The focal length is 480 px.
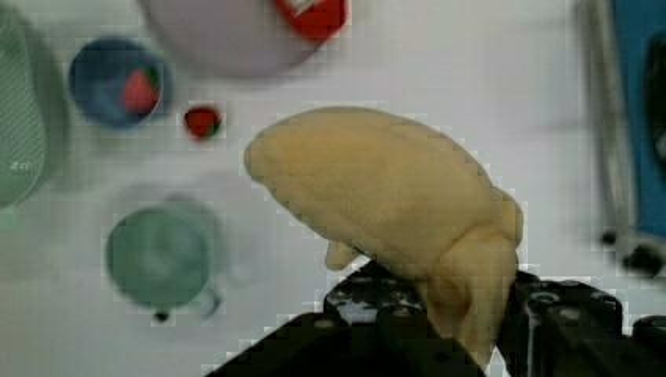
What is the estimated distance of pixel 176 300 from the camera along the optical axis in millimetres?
570

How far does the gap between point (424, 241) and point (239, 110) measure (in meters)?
0.497

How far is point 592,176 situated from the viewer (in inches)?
23.56

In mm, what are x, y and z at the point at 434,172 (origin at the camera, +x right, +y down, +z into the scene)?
(25, -3, 131)

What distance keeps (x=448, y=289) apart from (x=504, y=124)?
0.511 metres

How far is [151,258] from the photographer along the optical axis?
57.6cm

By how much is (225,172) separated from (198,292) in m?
0.148

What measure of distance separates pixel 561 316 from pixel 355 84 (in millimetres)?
512

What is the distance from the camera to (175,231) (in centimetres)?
58.2

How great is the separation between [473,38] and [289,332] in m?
0.570

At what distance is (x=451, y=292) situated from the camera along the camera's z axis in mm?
131

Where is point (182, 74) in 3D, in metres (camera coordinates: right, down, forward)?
(-0.194, -0.133, 0.595)

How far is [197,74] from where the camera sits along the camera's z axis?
0.595 meters

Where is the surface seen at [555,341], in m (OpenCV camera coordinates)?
(0.051, 0.037, 0.115)

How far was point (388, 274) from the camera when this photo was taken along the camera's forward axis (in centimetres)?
13.9

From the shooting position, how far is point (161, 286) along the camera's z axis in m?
0.573

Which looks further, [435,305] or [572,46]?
[572,46]

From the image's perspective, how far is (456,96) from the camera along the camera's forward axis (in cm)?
60.3

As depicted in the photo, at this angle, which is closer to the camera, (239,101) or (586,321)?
(586,321)

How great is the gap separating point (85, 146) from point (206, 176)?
15.2cm

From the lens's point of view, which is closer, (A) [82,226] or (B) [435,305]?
(B) [435,305]
